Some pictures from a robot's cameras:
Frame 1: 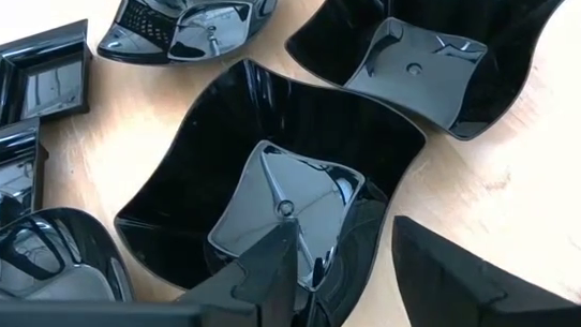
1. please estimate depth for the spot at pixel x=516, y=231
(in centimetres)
13 cm
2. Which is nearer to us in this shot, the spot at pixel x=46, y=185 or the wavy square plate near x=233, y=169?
the wavy square plate near x=233, y=169
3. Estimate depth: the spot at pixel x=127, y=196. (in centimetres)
17 cm
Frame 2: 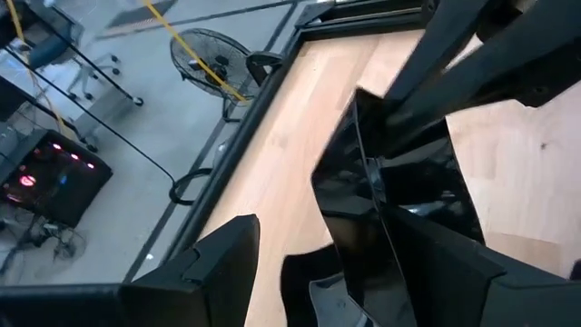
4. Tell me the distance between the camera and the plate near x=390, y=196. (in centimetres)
13 cm
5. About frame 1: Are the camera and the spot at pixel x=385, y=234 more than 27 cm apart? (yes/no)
no
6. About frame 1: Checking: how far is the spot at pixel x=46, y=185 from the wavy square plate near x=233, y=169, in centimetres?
11 cm
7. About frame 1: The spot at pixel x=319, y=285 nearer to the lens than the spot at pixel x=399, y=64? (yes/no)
yes
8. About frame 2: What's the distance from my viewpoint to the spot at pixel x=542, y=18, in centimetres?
10 cm
